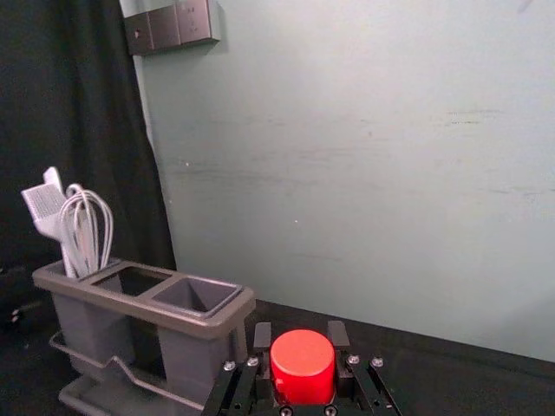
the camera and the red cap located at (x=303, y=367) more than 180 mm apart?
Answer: no
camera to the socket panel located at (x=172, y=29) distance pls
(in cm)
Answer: 78.0 cm
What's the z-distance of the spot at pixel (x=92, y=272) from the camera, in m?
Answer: 0.332 m
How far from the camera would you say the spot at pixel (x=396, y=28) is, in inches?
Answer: 24.6 in
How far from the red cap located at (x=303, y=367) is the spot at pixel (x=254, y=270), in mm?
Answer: 834 mm
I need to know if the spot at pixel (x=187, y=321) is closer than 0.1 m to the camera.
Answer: no
